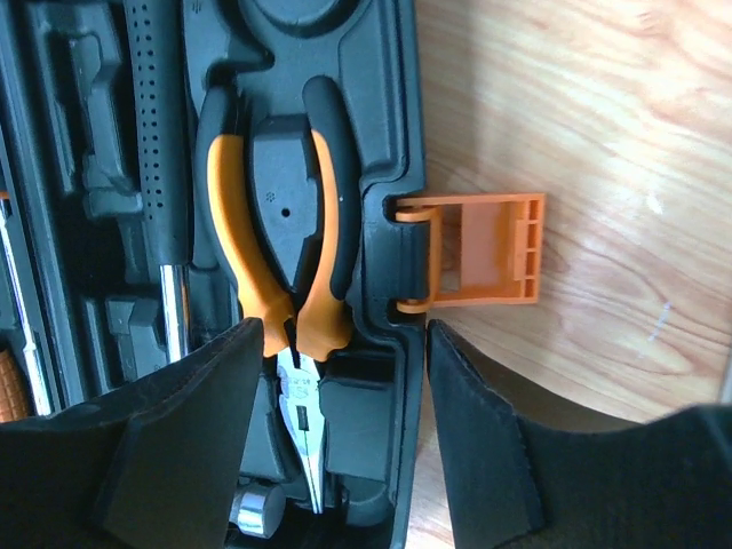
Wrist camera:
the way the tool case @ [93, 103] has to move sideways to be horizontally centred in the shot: right.
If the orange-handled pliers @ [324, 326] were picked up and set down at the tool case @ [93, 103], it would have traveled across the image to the left.
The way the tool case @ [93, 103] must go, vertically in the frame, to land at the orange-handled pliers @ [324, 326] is down.
